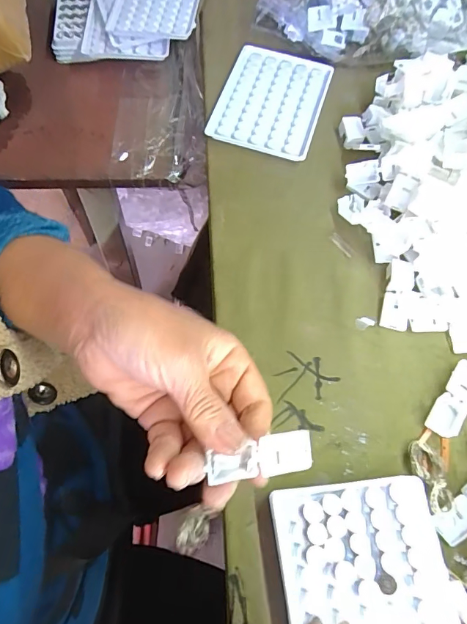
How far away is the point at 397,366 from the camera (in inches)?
12.73

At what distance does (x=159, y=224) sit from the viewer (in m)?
1.117

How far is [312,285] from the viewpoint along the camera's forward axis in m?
0.339

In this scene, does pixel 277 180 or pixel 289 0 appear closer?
pixel 277 180

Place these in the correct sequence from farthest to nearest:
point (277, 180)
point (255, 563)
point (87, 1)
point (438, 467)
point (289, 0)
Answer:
1. point (87, 1)
2. point (289, 0)
3. point (277, 180)
4. point (438, 467)
5. point (255, 563)

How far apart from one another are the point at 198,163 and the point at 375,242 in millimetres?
195

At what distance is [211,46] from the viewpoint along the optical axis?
1.498ft

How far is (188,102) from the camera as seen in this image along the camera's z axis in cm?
46.1

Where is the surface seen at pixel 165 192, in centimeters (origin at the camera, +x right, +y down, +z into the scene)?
(-16.7, -29.2, 104.3)

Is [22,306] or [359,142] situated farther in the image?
[359,142]

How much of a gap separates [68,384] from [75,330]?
0.175 metres

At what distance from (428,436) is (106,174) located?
365 mm

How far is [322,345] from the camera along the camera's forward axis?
32.3cm

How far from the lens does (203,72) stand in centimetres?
45.5

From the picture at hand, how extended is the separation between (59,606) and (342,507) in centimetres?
21.7

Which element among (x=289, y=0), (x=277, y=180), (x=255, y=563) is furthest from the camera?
(x=289, y=0)

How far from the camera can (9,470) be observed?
25.9cm

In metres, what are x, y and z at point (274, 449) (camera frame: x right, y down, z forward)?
(0.021, 0.072, 0.228)

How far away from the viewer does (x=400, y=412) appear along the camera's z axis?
0.311 m

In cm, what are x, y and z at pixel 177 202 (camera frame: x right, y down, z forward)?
(-14.1, -27.4, 106.6)

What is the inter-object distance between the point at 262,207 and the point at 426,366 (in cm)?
18.0

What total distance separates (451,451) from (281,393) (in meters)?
0.120
